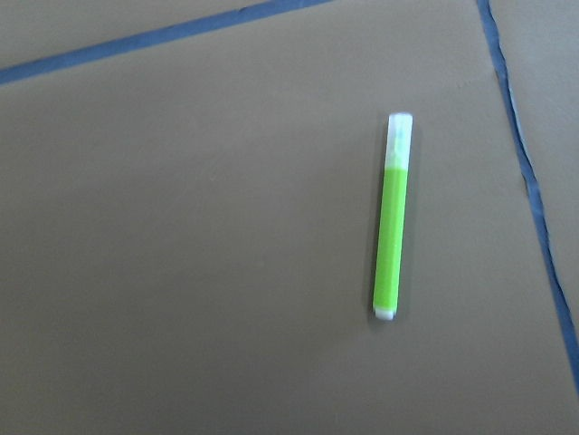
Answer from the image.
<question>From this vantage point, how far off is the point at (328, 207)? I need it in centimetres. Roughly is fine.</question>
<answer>About 29 cm</answer>
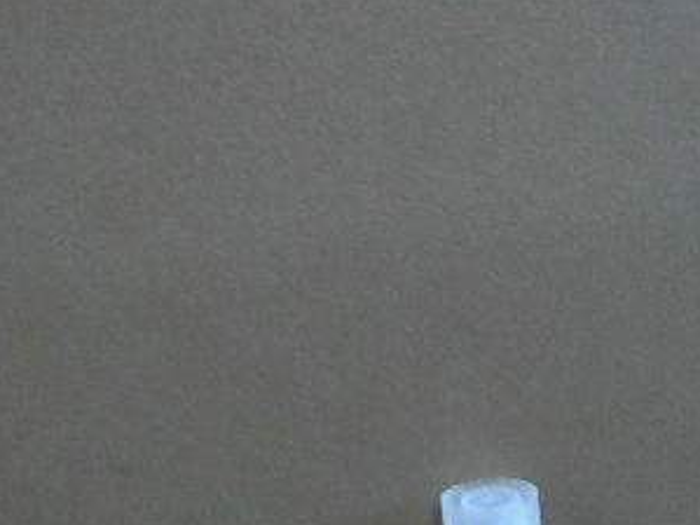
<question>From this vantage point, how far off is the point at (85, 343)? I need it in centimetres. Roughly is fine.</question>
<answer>About 18 cm</answer>
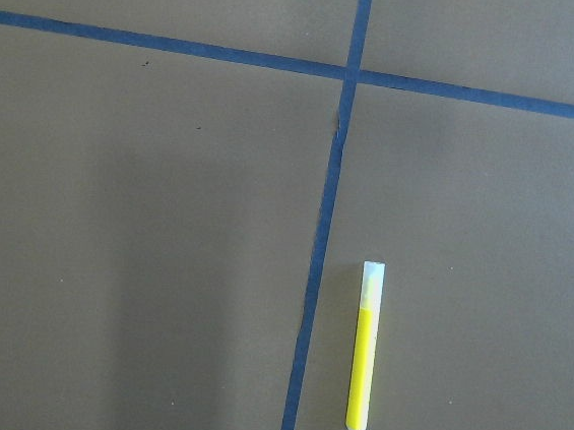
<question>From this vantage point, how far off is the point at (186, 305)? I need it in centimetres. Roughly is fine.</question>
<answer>About 37 cm</answer>
